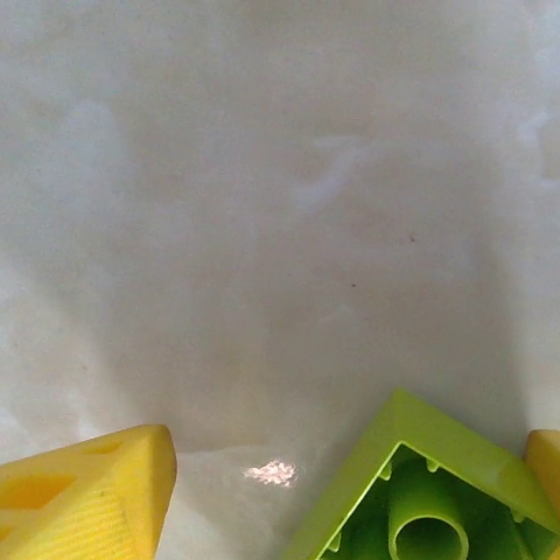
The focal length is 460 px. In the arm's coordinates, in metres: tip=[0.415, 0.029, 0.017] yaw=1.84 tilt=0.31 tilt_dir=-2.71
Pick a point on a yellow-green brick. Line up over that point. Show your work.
Yellow-green brick: at (427, 502)
Going straight down, the gripper lands at: (347, 451)
Error right in the image ≈ 0.014 m
Error up in the image ≈ -0.001 m
Image right, in the arm's axes = (cos(yaw), sin(yaw)) = (cos(1.84), sin(1.84)) = (-0.266, 0.964)
Image up, in the arm's axes = (-sin(yaw), cos(yaw)) = (-0.964, -0.266)
Move = error right × image right + error up × image up = 0.014 × (-0.266, 0.964) + (-0.001) × (-0.964, -0.266) = (-0.003, 0.014) m
Goal = tip + move = (0.415, 0.029) + (-0.003, 0.014) = (0.412, 0.043) m
Distance to move = √((-0.003)² + 0.014²) = 0.014 m
Already lined up (within 0.02 m)? 0.014 < 0.02, so yes
